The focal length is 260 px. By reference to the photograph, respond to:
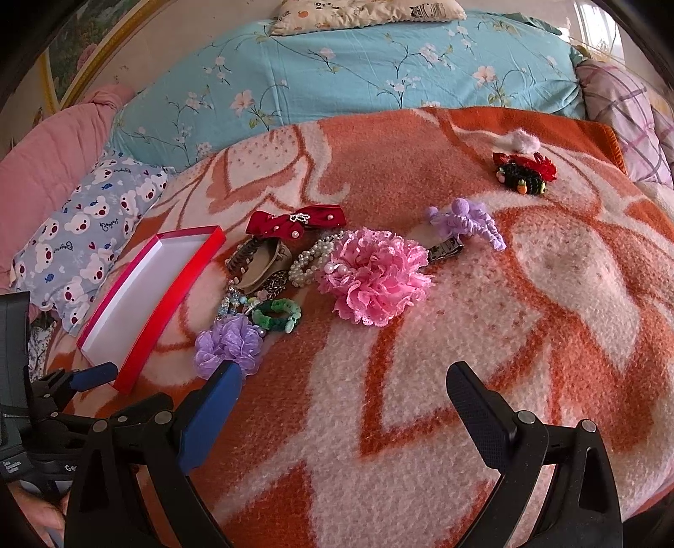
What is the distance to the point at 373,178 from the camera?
0.379m

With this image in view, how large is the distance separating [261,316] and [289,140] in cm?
42.8

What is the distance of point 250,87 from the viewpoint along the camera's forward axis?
440 mm

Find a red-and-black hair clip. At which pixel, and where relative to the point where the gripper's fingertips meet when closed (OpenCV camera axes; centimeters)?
(525, 171), offset (24.2, -19.2, 12.6)

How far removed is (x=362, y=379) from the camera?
6.41 inches

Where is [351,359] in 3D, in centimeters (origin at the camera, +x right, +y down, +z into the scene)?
(0.7, 4.9, 17.7)

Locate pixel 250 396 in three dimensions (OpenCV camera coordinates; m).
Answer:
(-0.071, 0.084, 0.181)

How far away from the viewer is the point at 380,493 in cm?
10.8

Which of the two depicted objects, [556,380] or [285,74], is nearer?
[556,380]

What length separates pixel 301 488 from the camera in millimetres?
120

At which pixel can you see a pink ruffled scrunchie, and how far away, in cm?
(375,274), 17.8 cm

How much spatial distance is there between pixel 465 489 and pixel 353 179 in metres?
0.420

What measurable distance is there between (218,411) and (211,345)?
158 millimetres

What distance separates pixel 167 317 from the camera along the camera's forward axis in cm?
28.3

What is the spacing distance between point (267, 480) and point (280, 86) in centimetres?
66.3

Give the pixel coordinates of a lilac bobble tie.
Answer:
(468,221)

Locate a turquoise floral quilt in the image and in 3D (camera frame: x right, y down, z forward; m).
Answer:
(358,72), at (0.037, -0.474, 0.421)

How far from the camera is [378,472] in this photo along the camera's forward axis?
0.385ft

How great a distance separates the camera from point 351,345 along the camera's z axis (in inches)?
7.35

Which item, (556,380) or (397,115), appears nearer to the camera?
(556,380)

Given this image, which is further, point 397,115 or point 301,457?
point 397,115

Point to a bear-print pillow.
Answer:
(84, 228)
